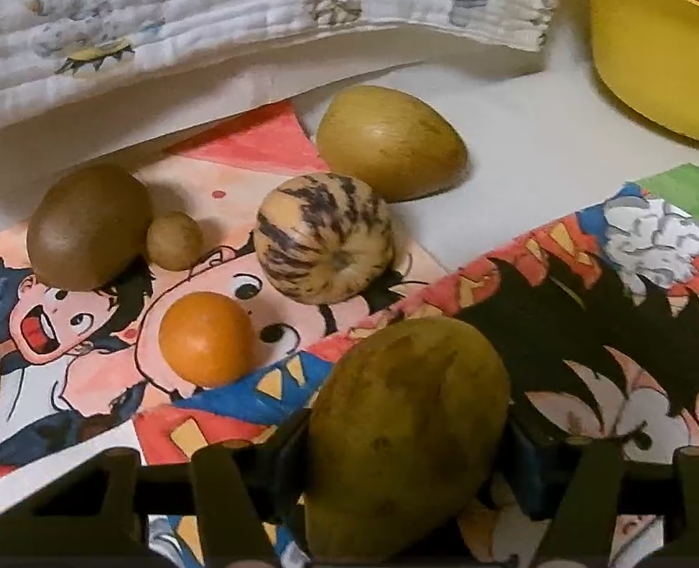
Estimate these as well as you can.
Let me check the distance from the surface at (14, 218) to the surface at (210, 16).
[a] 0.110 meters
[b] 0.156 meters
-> b
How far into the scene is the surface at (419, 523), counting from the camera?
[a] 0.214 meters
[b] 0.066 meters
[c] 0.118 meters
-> c
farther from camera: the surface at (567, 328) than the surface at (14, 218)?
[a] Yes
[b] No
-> b
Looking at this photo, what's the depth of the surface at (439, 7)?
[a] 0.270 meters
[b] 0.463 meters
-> a
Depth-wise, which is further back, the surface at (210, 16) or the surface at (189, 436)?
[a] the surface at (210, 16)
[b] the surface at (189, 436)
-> a
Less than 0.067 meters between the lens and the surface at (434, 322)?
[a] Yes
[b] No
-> b
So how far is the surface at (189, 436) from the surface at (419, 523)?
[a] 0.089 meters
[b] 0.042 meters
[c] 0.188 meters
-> a
